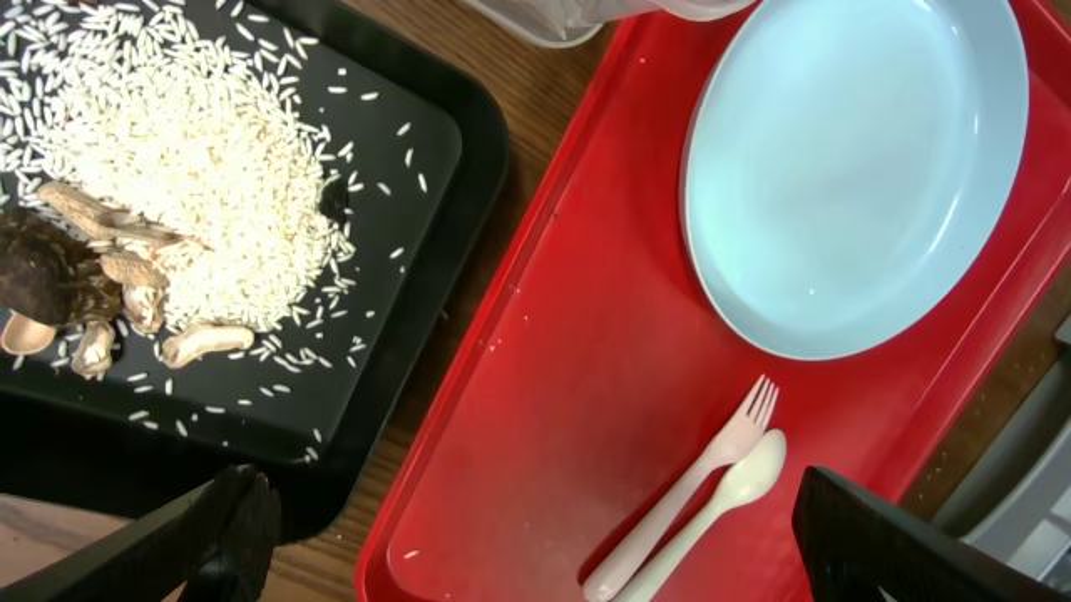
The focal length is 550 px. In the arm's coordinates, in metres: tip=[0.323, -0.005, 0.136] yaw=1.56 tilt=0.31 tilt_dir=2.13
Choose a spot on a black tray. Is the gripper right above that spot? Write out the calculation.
Black tray: pixel (87, 460)
Where the gripper would land: (444, 285)
Offset right in the image ~ -0.133 m
Offset up in the image ~ -0.054 m
Image right, in the arm's axes = (cos(yaw), sin(yaw)) = (cos(1.56), sin(1.56)) = (0.011, 1.000)
Image up, in the arm's axes = (-sin(yaw), cos(yaw)) = (-1.000, 0.011)
Move = offset right * image right + offset up * image up = -0.133 * (0.011, 1.000) + (-0.054) * (-1.000, 0.011) = (0.053, -0.134) m
New position = tip + move = (0.323, -0.005) + (0.053, -0.134) = (0.376, -0.139) m
Distance to move = sqrt(0.053**2 + (-0.134)**2) = 0.144 m
Lined up (within 0.02 m)? 0.144 >= 0.02, so no
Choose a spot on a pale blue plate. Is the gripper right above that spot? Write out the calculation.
Pale blue plate: pixel (860, 131)
Where the gripper would land: (444, 285)
Offset right in the image ~ 0.200 m
Offset up in the image ~ 0.066 m
Image right, in the arm's axes = (cos(yaw), sin(yaw)) = (cos(1.56), sin(1.56)) = (0.011, 1.000)
Image up, in the arm's axes = (-sin(yaw), cos(yaw)) = (-1.000, 0.011)
Move = offset right * image right + offset up * image up = 0.200 * (0.011, 1.000) + 0.066 * (-1.000, 0.011) = (-0.064, 0.201) m
New position = tip + move = (0.323, -0.005) + (-0.064, 0.201) = (0.259, 0.196) m
Distance to move = sqrt((-0.064)**2 + 0.201**2) = 0.211 m
Lined up (within 0.02 m)? 0.211 >= 0.02, so no
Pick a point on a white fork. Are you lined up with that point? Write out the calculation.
White fork: pixel (730, 445)
Where the gripper would land: (444, 285)
Offset right in the image ~ 0.151 m
Offset up in the image ~ -0.099 m
Image right, in the arm's axes = (cos(yaw), sin(yaw)) = (cos(1.56), sin(1.56)) = (0.011, 1.000)
Image up, in the arm's axes = (-sin(yaw), cos(yaw)) = (-1.000, 0.011)
Move = offset right * image right + offset up * image up = 0.151 * (0.011, 1.000) + (-0.099) * (-1.000, 0.011) = (0.101, 0.150) m
New position = tip + move = (0.323, -0.005) + (0.101, 0.150) = (0.424, 0.145) m
Distance to move = sqrt(0.101**2 + 0.150**2) = 0.181 m
Lined up (within 0.02 m)? 0.181 >= 0.02, so no
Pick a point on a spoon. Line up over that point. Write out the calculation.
Spoon: pixel (748, 479)
Where the gripper would land: (444, 285)
Offset right in the image ~ 0.164 m
Offset up in the image ~ -0.121 m
Image right, in the arm's axes = (cos(yaw), sin(yaw)) = (cos(1.56), sin(1.56)) = (0.011, 1.000)
Image up, in the arm's axes = (-sin(yaw), cos(yaw)) = (-1.000, 0.011)
Move = offset right * image right + offset up * image up = 0.164 * (0.011, 1.000) + (-0.121) * (-1.000, 0.011) = (0.123, 0.163) m
New position = tip + move = (0.323, -0.005) + (0.123, 0.163) = (0.446, 0.158) m
Distance to move = sqrt(0.123**2 + 0.163**2) = 0.204 m
Lined up before moving (within 0.02 m)? 0.204 >= 0.02, so no
